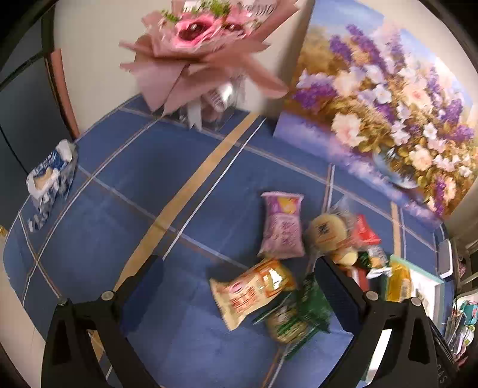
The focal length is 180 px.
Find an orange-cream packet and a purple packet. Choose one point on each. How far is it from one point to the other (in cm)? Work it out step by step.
Orange-cream packet: at (254, 291), depth ≈ 18.9 cm
Purple packet: at (282, 230), depth ≈ 23.6 cm
Difference across the image ≈ 7.5 cm
Depth difference = 23.6 - 18.9 = 4.7 cm
Distance = √(difference across the image² + depth difference²) = √(7.5² + 4.7²) = 8.9 cm
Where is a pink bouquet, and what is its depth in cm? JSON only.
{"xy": [203, 51], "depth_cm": 18.8}
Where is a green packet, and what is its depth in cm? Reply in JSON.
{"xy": [296, 313], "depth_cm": 18.7}
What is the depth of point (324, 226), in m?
0.225
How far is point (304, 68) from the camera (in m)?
0.269
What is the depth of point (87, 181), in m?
0.273
